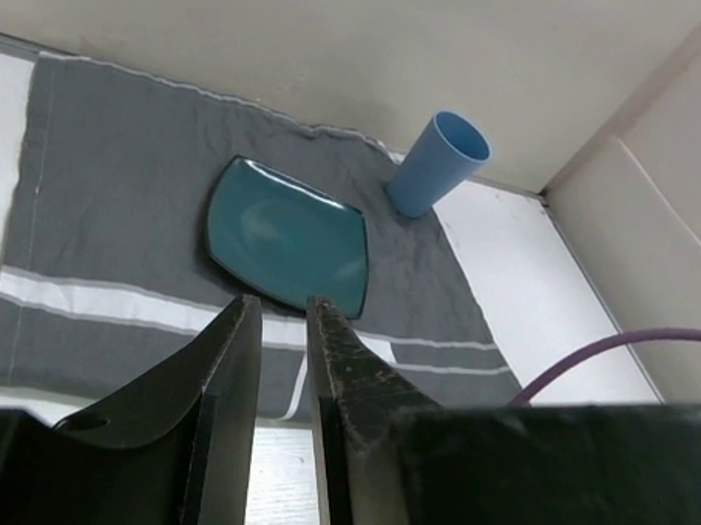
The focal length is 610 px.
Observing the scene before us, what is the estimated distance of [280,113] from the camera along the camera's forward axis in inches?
30.74

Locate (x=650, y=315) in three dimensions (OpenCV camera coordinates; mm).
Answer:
(446, 79, 936)

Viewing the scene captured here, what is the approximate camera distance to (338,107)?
83.2cm

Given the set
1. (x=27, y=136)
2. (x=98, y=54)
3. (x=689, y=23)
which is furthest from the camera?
(x=689, y=23)

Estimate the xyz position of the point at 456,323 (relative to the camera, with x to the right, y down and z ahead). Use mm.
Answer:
(119, 69, 706)

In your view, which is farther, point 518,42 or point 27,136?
point 518,42

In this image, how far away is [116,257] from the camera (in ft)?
1.67

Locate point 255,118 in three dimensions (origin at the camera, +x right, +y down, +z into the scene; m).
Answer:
(-0.118, -0.179, 0.736)

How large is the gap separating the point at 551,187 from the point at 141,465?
1149 millimetres

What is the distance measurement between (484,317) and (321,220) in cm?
23.7

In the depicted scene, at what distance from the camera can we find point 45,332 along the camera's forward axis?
1.418 ft

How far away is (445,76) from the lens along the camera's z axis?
2.763ft

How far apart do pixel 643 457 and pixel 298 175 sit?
696 millimetres

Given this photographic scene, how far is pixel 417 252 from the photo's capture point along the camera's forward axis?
2.470 feet

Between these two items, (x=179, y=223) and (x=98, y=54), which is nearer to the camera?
(x=179, y=223)

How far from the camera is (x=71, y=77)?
62.0 cm

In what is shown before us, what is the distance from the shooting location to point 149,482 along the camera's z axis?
49 millimetres

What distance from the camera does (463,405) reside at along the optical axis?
634mm

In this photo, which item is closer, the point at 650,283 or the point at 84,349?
the point at 84,349

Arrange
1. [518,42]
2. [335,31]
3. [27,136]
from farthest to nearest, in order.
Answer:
[518,42]
[335,31]
[27,136]

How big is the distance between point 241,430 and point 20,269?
41.4 centimetres

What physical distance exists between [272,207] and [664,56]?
0.68 meters

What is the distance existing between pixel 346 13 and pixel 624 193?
557 millimetres
